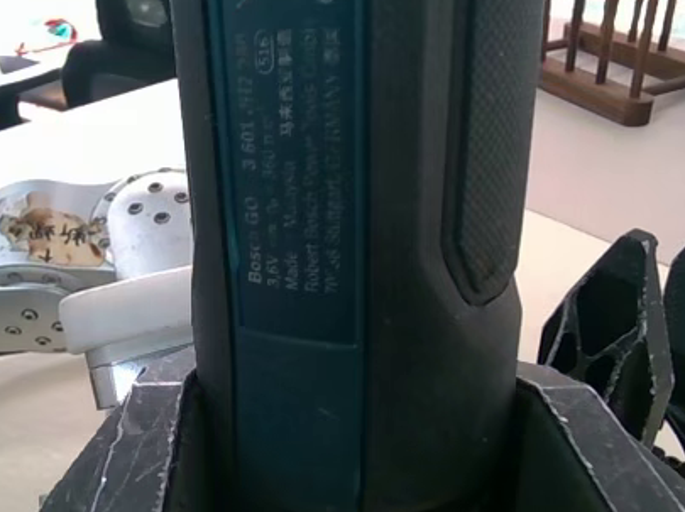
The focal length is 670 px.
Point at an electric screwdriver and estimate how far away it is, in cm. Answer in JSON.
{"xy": [357, 29], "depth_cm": 5.7}
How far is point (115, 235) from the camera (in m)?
0.234
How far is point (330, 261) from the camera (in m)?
0.063
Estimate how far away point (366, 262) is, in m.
0.063
